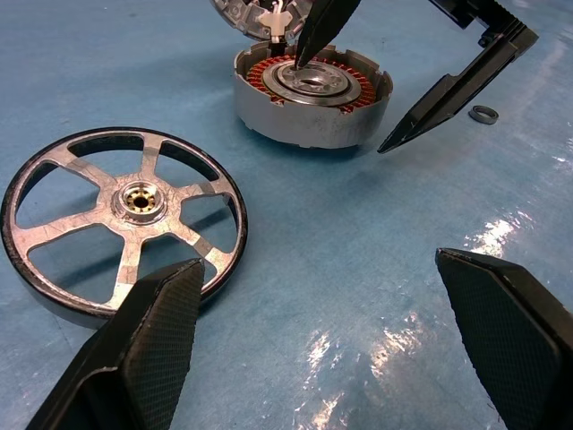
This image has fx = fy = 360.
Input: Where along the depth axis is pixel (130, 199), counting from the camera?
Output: 5.3 in.
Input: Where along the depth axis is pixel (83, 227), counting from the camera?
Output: 4.8 in.
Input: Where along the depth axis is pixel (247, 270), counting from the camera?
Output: 6.2 in.
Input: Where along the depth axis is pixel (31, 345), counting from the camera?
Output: 4.7 in.
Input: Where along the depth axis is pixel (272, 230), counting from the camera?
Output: 6.9 in.
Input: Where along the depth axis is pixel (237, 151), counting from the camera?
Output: 8.3 in.
